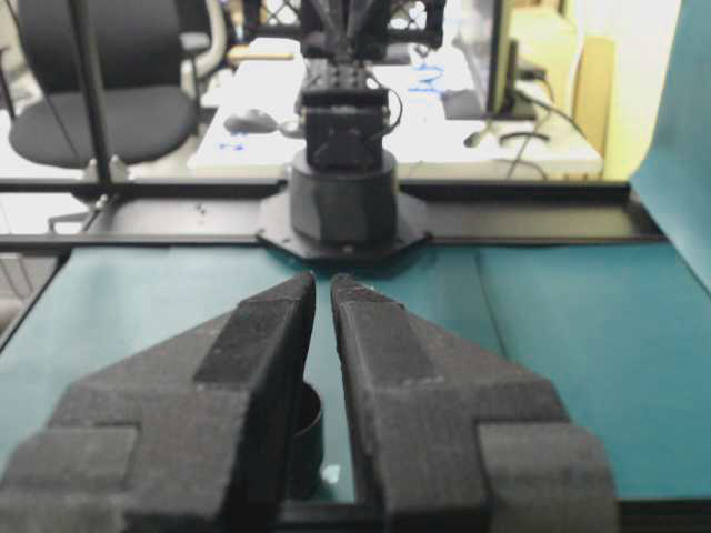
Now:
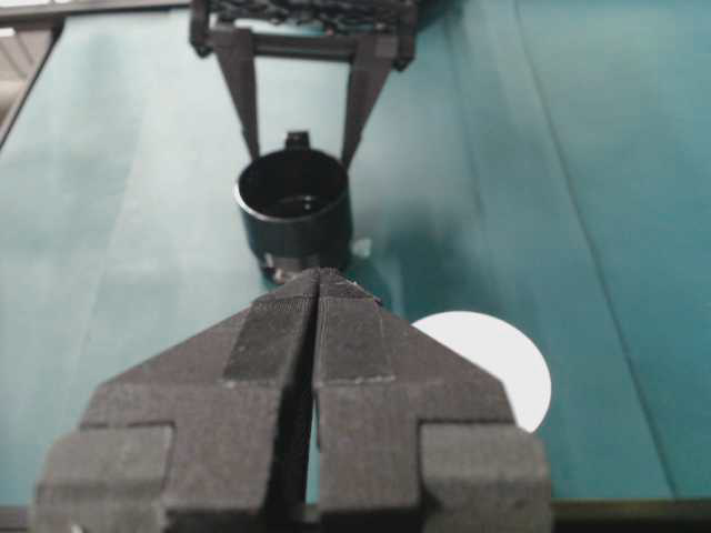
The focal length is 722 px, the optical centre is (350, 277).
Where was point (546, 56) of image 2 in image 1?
[508, 300]
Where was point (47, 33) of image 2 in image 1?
[52, 260]
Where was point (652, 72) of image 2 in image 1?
[603, 318]
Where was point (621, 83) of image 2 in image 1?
[576, 326]
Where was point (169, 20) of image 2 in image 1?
[168, 254]
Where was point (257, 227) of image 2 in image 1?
hidden
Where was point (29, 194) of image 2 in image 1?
[17, 404]
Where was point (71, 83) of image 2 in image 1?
[72, 304]
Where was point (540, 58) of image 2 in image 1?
[503, 301]
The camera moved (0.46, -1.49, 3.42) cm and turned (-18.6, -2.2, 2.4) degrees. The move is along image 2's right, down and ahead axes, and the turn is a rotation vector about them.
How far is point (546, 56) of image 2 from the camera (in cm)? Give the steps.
Same point in image 1: (508, 300)
Lens distortion: small
With the camera's turn undone = (508, 300) rotated by (18.6, 2.2, -2.4) degrees = (541, 51)
Parallax in x = 541 - 546 = -5 px, too small to triangulate
Depth: about 64.3 cm
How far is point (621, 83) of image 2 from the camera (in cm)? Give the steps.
Same point in image 1: (576, 326)
Lens distortion: small
With the camera's turn undone = (576, 326) rotated by (18.6, 2.2, -2.4) degrees = (612, 76)
Parallax in x = 612 - 621 = -9 px, too small to triangulate
Depth: about 60.8 cm
